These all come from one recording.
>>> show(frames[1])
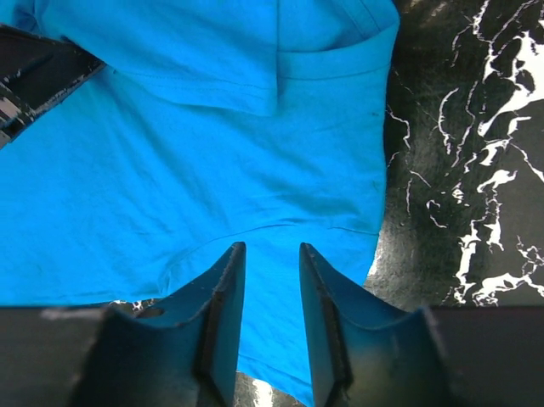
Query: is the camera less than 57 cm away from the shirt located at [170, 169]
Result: yes
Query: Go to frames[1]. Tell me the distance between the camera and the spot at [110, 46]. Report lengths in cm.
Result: 23.1 cm
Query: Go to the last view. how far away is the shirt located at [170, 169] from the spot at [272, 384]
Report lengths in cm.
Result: 22.5 cm
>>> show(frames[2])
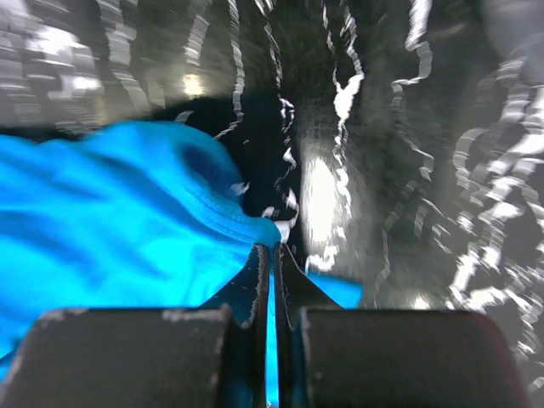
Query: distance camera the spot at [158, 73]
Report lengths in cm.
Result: 21.9 cm
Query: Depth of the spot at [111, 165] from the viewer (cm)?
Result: 21.6 cm
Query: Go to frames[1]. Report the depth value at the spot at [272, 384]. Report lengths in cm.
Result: 32.0 cm
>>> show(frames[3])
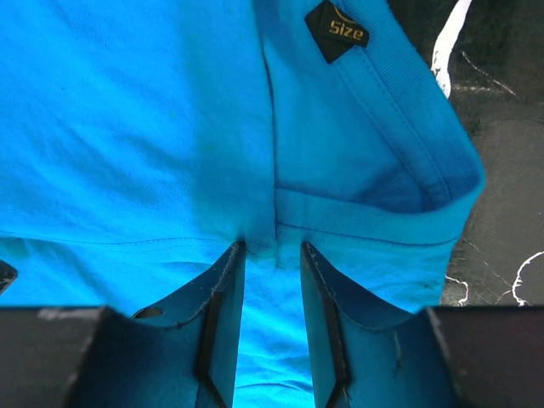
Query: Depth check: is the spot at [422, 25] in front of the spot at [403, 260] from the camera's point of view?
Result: yes
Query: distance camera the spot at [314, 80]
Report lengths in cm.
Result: 11.7 cm
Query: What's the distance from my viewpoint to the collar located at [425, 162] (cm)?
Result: 12.2 cm
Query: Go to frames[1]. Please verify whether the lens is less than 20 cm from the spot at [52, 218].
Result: no
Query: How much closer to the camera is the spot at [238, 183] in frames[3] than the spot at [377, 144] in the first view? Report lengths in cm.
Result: 8.2 cm
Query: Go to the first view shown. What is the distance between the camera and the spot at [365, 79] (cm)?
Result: 20.2 cm
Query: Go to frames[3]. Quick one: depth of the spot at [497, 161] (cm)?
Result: 12.2 cm
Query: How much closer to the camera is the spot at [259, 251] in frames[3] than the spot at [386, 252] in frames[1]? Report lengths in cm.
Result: 10.1 cm
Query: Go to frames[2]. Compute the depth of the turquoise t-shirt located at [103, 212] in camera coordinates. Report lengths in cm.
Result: 23.2 cm
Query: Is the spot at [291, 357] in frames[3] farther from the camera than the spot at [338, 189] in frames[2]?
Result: no
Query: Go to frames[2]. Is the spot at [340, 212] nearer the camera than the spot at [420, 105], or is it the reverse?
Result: the spot at [420, 105]
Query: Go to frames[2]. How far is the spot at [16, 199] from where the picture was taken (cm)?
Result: 24.0 cm
